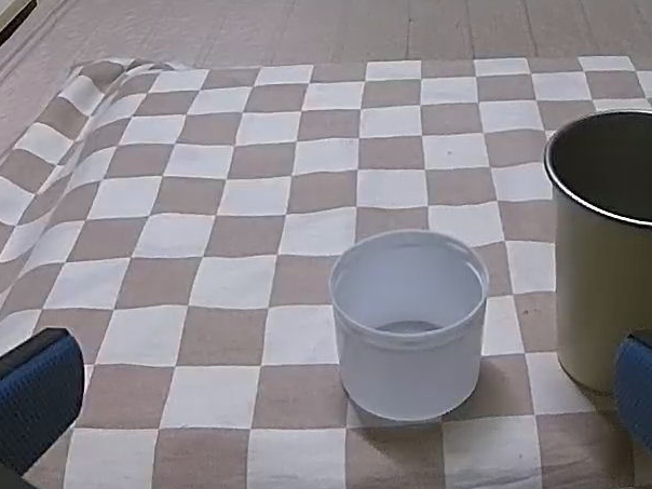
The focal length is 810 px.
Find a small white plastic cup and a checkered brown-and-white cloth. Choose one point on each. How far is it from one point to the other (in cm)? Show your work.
Small white plastic cup: at (407, 294), depth ≈ 35.9 cm
Checkered brown-and-white cloth: at (174, 216), depth ≈ 46.1 cm
Difference across the image ≈ 13.0 cm
Depth difference = 46.1 - 35.9 = 10.2 cm
Distance = sqrt(difference across the image^2 + depth difference^2) = sqrt(13.0^2 + 10.2^2) = 16.5 cm
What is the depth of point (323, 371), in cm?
35.9
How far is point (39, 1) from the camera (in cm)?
92.3
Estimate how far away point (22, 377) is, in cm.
11.9
